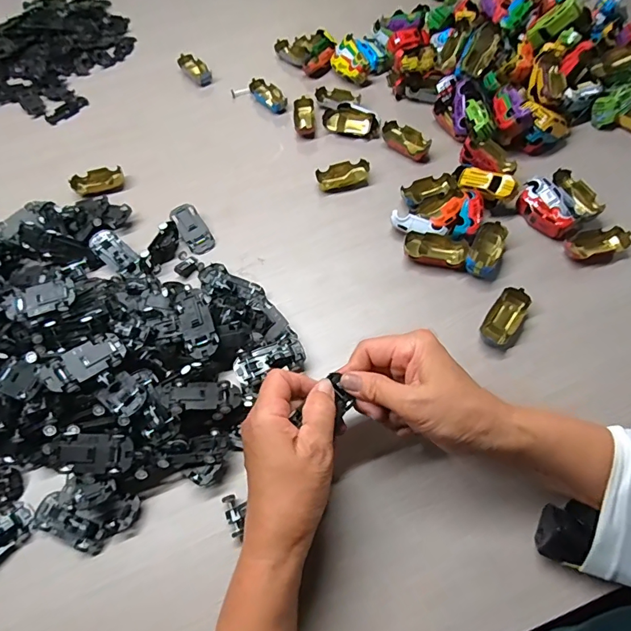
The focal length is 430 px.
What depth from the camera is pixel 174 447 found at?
14.03 inches

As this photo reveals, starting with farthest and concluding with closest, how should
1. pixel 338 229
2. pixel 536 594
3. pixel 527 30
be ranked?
1. pixel 527 30
2. pixel 338 229
3. pixel 536 594

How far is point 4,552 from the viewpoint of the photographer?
0.346 meters

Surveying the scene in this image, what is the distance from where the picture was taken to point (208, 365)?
1.301ft

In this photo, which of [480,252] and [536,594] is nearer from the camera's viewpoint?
[536,594]

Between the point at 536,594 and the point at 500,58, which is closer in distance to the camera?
the point at 536,594

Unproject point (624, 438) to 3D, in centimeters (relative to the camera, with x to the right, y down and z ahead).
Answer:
(20.9, 8.3, 29.1)

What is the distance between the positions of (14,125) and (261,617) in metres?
0.704

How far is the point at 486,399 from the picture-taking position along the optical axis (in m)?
0.295

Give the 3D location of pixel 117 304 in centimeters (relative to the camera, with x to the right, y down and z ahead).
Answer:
(-18.1, -1.0, 39.5)

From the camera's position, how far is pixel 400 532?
13.23 inches

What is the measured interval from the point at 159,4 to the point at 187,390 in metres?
0.757

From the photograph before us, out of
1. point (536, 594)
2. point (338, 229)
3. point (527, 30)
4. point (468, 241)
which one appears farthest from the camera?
point (527, 30)

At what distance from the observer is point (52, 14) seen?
0.726m

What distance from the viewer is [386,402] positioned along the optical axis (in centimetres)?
30.7

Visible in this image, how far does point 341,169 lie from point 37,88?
0.491m

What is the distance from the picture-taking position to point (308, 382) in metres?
0.337

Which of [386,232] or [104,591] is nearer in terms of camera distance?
[104,591]

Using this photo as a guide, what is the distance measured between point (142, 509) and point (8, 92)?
0.654 meters

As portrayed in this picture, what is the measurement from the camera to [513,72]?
0.541 m

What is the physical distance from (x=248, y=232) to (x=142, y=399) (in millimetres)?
230

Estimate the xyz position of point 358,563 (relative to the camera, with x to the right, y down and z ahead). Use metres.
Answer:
(0.033, 0.190, 0.329)
